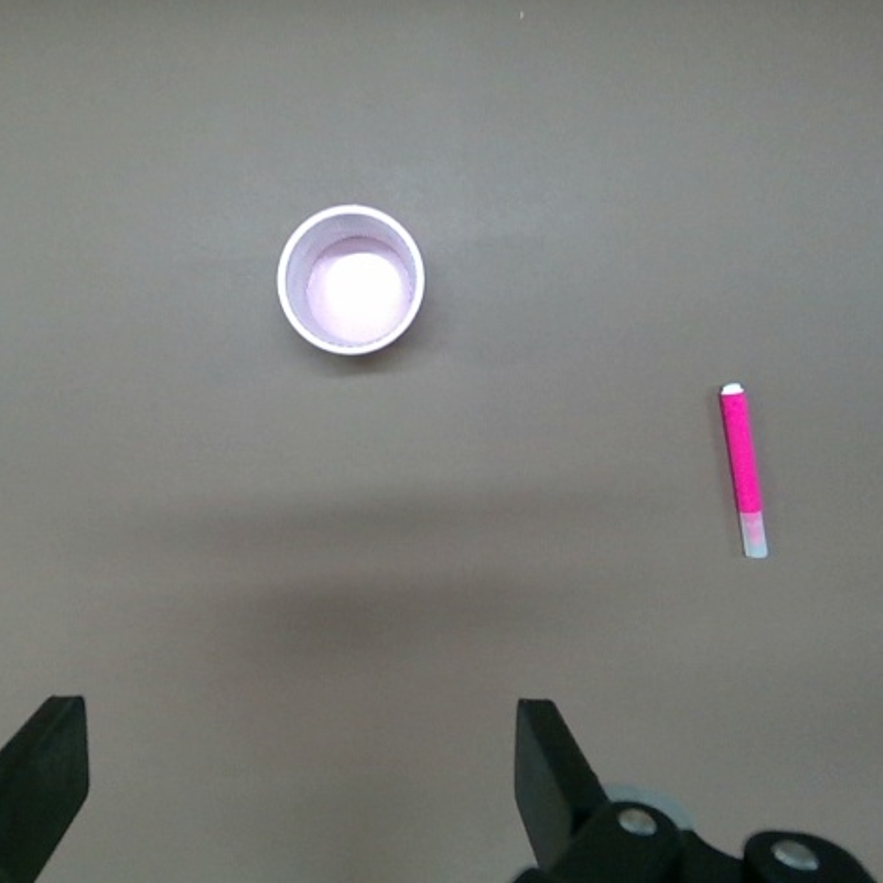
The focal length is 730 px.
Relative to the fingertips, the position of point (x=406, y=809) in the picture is lower.
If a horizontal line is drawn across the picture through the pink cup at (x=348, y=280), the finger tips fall below it.
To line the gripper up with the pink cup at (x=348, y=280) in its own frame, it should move 1 centimeter right and 15 centimeters up.
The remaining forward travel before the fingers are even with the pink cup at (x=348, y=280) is 38 centimeters.
